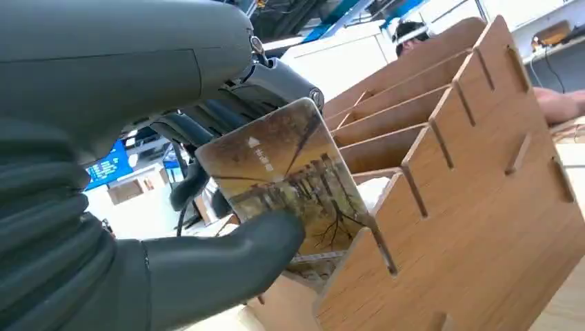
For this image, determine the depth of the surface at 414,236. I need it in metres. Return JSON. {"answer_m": 0.112}
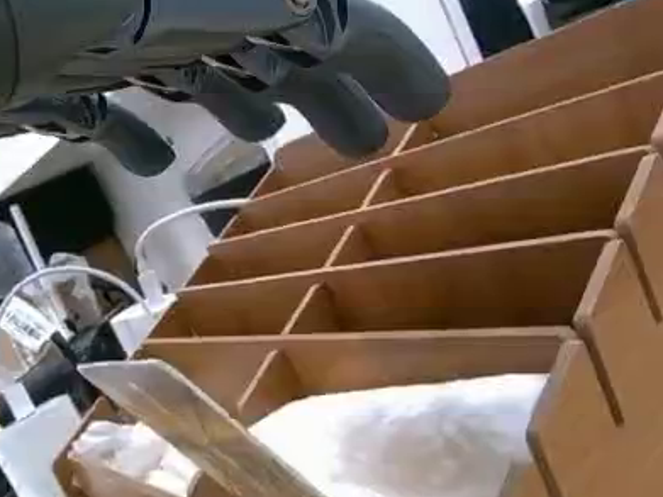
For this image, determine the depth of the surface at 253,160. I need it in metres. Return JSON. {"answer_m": 0.545}
